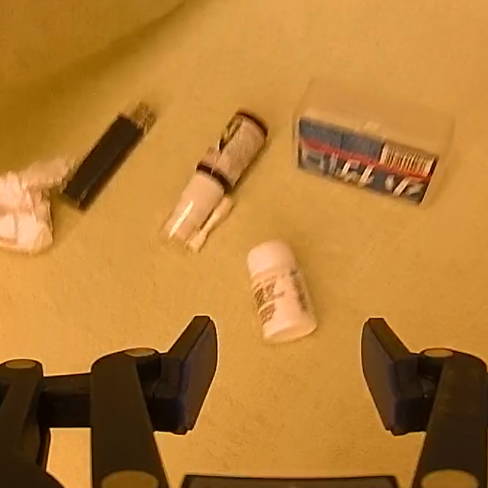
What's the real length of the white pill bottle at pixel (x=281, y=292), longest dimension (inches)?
2.0 in
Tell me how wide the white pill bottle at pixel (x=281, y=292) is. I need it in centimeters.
2.7 cm
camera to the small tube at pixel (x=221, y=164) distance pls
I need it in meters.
0.305 m
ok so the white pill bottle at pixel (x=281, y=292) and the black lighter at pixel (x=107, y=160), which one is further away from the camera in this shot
the black lighter
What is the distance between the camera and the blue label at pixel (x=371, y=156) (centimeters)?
28.3 cm
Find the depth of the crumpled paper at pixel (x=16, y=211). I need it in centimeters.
29.2 cm
